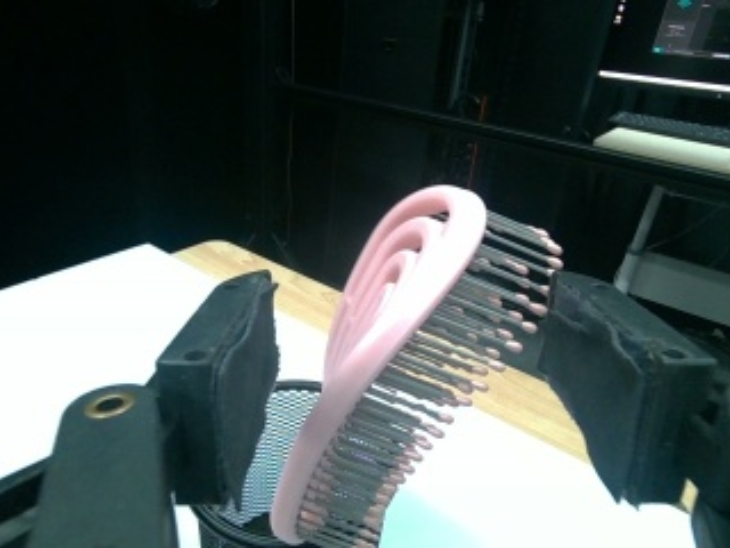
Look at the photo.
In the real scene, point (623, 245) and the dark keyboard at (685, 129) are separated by 41.7 cm, point to point.
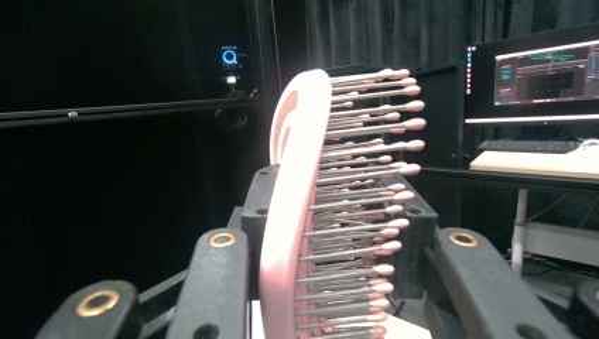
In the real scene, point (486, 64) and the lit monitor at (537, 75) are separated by 19.1 cm, point to point.
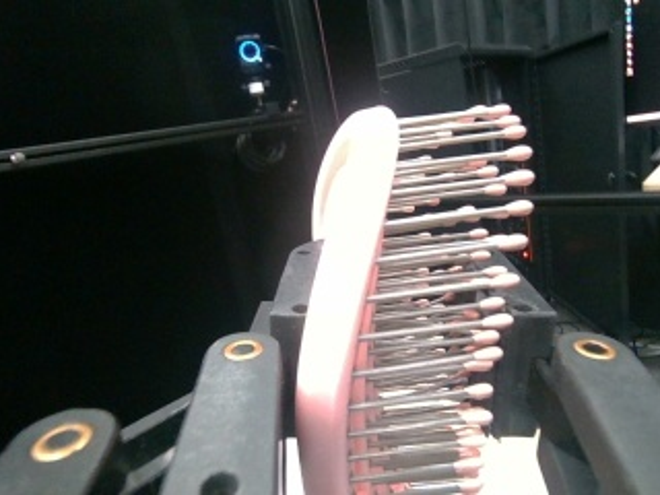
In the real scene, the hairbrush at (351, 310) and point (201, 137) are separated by 119.0 cm, point to point.
